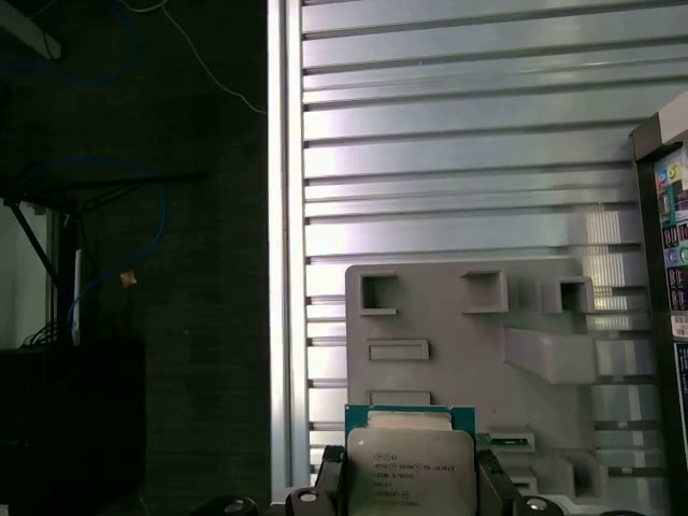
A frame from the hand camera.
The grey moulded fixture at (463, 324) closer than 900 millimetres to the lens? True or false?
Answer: true
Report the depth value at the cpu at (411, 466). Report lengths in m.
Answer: 0.144 metres
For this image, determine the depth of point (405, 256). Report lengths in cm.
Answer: 41.2 centimetres
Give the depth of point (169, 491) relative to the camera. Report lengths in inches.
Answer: 53.1 inches
